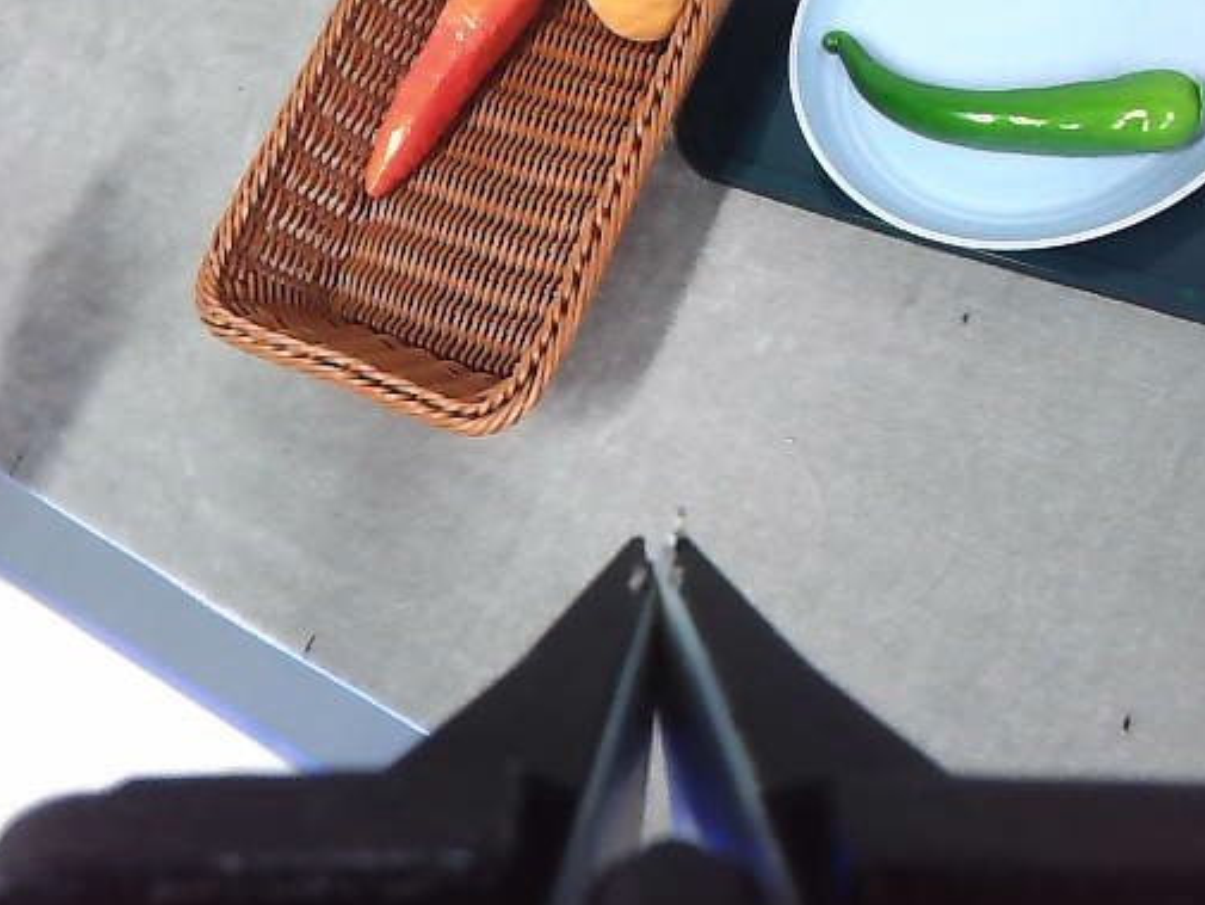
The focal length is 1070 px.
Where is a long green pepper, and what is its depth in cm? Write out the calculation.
Pixel: (1141, 111)
Edge pixels: (852, 83), (1201, 124)
Span in pixels = √((1201 − 852)² + (124 − 83)²) = 351 px
True span ≈ 13.9 cm
Depth = focal length × true span / span in pixels = 1070 × 13.9 / 351 = 42.4 cm
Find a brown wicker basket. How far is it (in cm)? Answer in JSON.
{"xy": [440, 294], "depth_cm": 51.3}
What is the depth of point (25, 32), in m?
0.698
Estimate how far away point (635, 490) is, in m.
0.472
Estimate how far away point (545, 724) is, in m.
0.085
